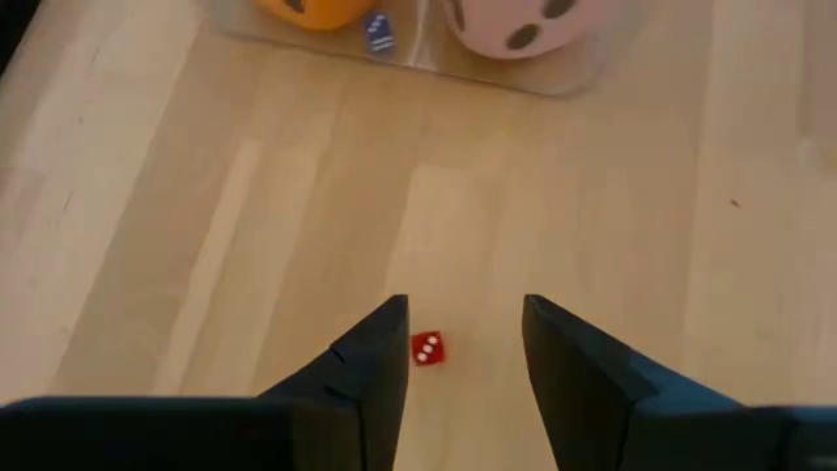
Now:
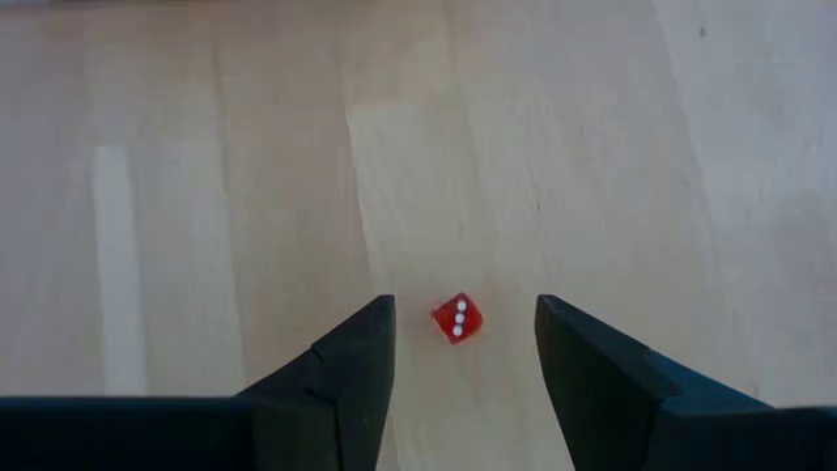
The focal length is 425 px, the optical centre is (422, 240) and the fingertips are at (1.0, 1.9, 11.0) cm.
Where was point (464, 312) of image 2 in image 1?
[433, 345]
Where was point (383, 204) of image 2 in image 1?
[412, 246]
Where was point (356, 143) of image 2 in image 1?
[412, 193]
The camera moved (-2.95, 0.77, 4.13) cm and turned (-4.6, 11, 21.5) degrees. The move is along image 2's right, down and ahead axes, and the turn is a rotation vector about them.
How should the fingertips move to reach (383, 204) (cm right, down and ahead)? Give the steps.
Match in image 1: (412, 246)
Lens distortion: small
Corrected for the turn = (412, 246) rotated by (4.6, -11, -21.5) degrees = (327, 231)
Shift in x = 327 - 383 = -56 px
Pixels from centre = 327 - 422 = -95 px
Depth = (focal length * move right - pixels from centre * move ahead) / shift = (425 * (-2.95) - (-95) * 4.13) / (-56) = (-1253.75 - (-392.35)) / (-56) = -861.4 / (-56) = 15.4 cm
Right of the camera = (x - centre x) * depth / focal length = (383 - 422) * 15.4 / 425 = -1.4 cm
Down from the camera = (y - centre y) * depth / focal length = (204 - 240) * 15.4 / 425 = -1.3 cm
Offset = (right, down, depth) - fingertips = (-1.4, -1.3, 15.4) - (1.0, 1.9, 11.0) = (-2.4, -3.2, 4.4) cm
Between the fingers? no
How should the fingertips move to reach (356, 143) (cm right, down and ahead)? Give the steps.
Match in image 1: (412, 193)
Lens distortion: small
Corrected for the turn = (412, 193) rotated by (4.6, -11, -21.5) degrees = (306, 180)
Shift in x = 306 - 356 = -50 px
Pixels from centre = 306 - 422 = -116 px
Depth = (focal length * move right - pixels from centre * move ahead) / shift = (425 * (-2.95) - (-116) * 4.13) / (-50) = (-1253.75 - (-479.08)) / (-50) = -774.67 / (-50) = 15.5 cm
Right of the camera = (x - centre x) * depth / focal length = (356 - 422) * 15.5 / 425 = -2.4 cm
Down from the camera = (y - centre y) * depth / focal length = (143 - 240) * 15.5 / 425 = -3.5 cm
Offset = (right, down, depth) - fingertips = (-2.4, -3.5, 15.5) - (1.0, 1.9, 11.0) = (-3.4, -5.4, 4.5) cm
Between the fingers? no
